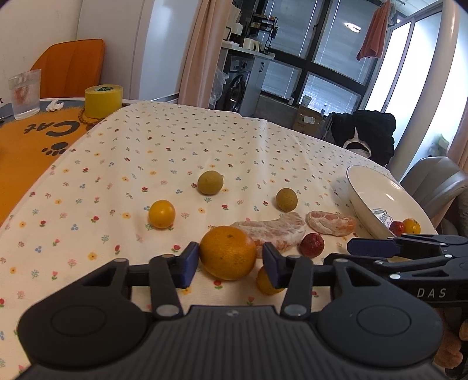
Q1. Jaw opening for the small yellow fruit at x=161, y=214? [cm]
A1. 2.3 centimeters

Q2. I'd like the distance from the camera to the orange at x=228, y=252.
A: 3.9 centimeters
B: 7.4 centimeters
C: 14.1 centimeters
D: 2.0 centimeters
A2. C

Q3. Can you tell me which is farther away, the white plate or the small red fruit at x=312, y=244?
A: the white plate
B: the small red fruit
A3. A

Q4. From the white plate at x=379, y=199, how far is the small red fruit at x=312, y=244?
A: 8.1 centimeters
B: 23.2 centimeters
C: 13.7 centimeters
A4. B

